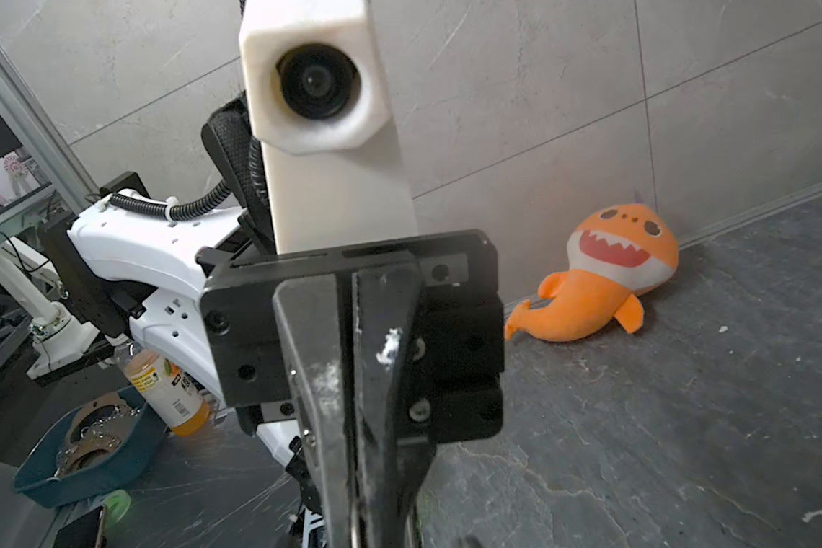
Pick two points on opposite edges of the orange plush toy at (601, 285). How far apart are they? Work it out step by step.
True span ~ 18.6 cm
Endpoints: (559, 341), (656, 215)
Span in pixels = sqrt((656 - 559)**2 + (341 - 215)**2) = 159 px
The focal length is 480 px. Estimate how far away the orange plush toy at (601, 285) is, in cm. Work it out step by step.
Distance from the camera = focal length * true span / span in pixels = 480 * 18.6 / 159 = 56.2 cm
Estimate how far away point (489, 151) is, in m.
0.674
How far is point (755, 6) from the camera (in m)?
0.606
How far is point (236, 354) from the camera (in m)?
0.166
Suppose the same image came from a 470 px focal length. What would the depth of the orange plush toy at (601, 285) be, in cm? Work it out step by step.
Distance from the camera = focal length * true span / span in pixels = 470 * 18.6 / 159 = 55.0 cm
